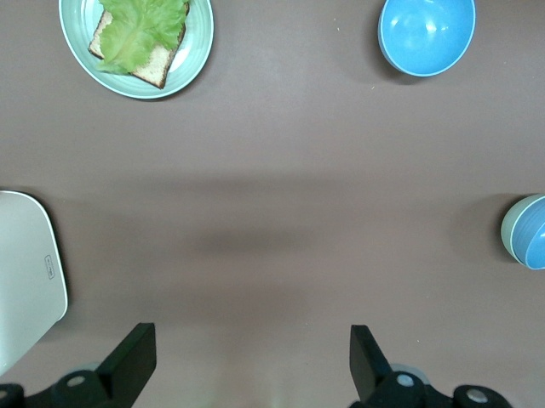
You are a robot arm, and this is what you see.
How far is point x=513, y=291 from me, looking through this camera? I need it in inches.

~24.9 in

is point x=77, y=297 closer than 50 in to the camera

yes

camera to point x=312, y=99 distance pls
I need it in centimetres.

~50.8 cm

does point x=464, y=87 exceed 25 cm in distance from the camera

yes

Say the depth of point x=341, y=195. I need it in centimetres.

~55.2 cm

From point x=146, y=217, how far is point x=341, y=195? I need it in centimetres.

~32.2 cm

